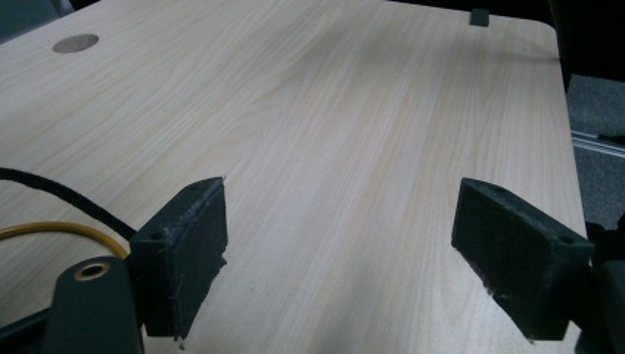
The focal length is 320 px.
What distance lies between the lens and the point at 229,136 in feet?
0.850

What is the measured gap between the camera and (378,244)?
0.192m

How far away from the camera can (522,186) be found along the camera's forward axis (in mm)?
219

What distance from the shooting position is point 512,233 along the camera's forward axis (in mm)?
78

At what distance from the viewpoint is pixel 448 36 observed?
0.371 m

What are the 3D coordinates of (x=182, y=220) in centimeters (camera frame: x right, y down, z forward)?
(-3.0, 1.0, 7.3)

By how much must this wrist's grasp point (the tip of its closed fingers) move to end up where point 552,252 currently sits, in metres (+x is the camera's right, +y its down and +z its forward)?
(0.041, 0.008, -0.047)

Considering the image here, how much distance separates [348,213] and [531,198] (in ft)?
0.406

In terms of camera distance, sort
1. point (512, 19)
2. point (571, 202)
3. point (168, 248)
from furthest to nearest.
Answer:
point (512, 19) → point (571, 202) → point (168, 248)

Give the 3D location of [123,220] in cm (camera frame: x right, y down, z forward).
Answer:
(-12.3, 2.8, 20.6)

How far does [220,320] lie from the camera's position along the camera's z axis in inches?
6.44

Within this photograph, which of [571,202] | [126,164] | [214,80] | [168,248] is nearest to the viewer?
[168,248]

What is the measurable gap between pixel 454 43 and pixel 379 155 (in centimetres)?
21.0

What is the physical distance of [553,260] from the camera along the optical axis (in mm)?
67

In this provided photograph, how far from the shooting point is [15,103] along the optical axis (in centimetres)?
29.5

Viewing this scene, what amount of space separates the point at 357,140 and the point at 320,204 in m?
0.069

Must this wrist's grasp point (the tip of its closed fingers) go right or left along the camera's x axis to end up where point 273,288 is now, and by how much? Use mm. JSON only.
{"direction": "left", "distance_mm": 31}

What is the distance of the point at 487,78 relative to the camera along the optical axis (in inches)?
12.22

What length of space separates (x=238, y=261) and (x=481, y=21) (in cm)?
40.9

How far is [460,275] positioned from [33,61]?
464 mm

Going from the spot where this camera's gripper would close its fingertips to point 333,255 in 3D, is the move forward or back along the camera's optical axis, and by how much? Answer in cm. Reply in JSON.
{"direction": "forward", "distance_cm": 7.3}

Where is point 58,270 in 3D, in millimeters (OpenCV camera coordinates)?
(-147, 54, 183)

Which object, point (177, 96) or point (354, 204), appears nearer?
point (354, 204)

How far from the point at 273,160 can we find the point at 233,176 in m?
0.032

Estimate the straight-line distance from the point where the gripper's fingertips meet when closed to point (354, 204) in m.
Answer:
0.101
